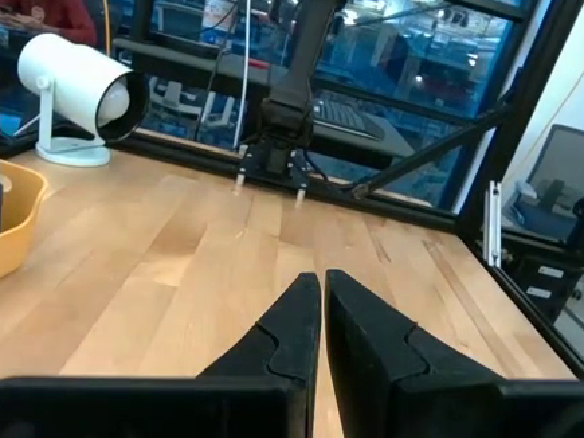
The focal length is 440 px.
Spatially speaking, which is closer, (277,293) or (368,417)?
(368,417)

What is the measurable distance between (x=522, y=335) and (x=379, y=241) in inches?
9.21

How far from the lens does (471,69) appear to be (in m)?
3.540

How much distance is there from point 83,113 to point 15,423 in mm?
632

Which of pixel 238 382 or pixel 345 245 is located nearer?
pixel 238 382

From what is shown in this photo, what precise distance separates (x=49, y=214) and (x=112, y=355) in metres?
0.236

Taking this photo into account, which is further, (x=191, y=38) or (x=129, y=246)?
(x=191, y=38)

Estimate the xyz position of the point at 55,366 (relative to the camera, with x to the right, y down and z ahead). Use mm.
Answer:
(-162, 101, 293)

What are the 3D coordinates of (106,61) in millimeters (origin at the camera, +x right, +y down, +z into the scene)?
(-262, -223, 604)

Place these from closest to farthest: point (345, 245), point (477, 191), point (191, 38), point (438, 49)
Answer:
1. point (345, 245)
2. point (477, 191)
3. point (191, 38)
4. point (438, 49)

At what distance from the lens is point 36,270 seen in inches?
15.01

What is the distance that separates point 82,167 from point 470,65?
11.764ft

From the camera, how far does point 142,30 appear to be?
114.0cm

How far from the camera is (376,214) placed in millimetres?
795

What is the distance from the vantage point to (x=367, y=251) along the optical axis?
0.625 metres

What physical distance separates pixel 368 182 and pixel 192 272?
1.429ft

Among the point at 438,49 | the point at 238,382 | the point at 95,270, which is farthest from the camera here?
the point at 438,49

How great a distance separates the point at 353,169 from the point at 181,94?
0.514 meters

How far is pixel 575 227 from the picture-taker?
831mm

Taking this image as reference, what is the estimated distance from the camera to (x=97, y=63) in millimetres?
592

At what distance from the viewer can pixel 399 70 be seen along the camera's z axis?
11.713 ft

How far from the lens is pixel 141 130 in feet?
2.710

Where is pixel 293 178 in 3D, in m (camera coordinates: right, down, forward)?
(0.002, -0.073, 0.775)
